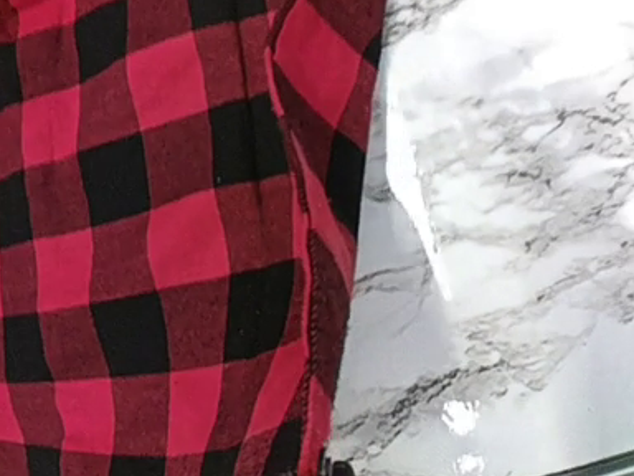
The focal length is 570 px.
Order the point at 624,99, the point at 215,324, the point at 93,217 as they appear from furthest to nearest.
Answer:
the point at 93,217 → the point at 215,324 → the point at 624,99

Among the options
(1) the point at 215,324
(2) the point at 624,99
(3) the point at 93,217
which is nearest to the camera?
(2) the point at 624,99

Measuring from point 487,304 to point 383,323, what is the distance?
44 millimetres

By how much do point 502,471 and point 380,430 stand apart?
5.7cm

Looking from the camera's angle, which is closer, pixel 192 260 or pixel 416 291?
pixel 416 291

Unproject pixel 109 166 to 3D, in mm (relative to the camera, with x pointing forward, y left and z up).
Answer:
(275, 105, 36)

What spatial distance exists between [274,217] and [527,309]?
4.52 inches

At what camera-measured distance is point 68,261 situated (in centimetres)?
28.2

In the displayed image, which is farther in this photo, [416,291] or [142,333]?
[142,333]

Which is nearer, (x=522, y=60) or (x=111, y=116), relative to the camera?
(x=522, y=60)

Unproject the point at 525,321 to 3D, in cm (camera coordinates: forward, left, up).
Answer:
(22.1, -8.6, -3.4)

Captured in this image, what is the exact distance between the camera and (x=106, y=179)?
27.6 cm

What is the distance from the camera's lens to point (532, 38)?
8.69 inches

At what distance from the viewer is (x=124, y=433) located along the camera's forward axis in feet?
0.883

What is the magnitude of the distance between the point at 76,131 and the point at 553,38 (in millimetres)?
240

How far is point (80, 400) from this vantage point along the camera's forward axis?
0.278 m

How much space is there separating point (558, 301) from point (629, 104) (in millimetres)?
87

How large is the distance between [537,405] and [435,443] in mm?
46

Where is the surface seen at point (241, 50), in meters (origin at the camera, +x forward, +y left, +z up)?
(0.256, 0.035, 0.088)

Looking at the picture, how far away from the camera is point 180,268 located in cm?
26.2

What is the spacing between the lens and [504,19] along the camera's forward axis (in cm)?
22.4

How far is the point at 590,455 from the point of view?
211mm

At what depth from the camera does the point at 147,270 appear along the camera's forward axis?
26.8 cm
